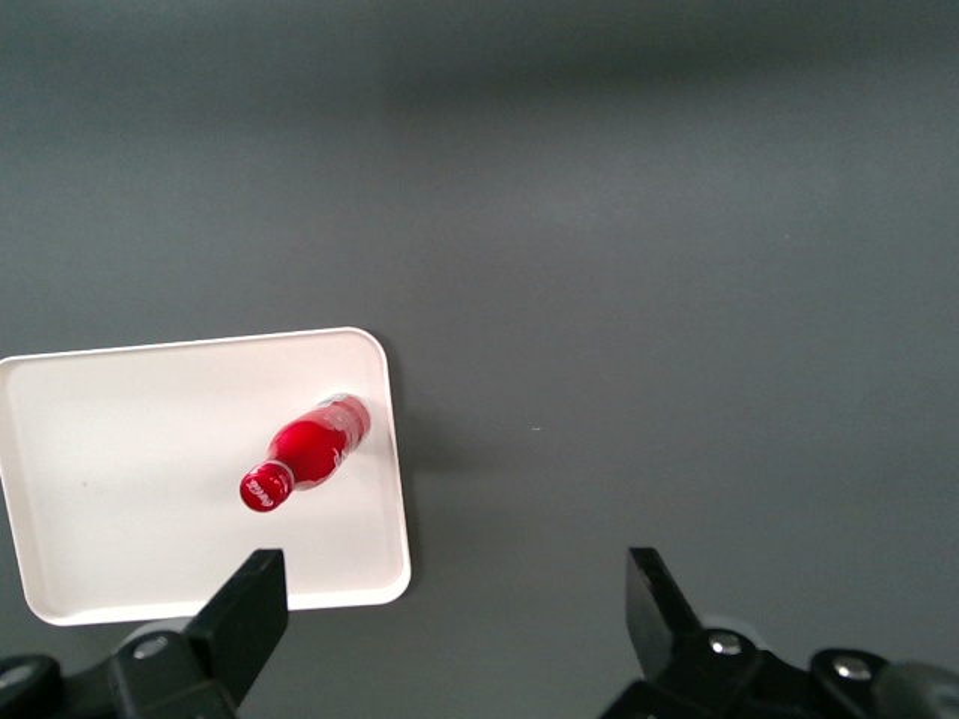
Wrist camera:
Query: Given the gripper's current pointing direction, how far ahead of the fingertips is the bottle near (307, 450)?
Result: 9.9 inches
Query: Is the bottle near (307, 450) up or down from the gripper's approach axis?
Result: down
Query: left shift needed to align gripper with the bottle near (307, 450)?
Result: yep
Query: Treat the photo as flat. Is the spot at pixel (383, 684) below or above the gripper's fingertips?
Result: below
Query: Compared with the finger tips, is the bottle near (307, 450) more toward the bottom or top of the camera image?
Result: top
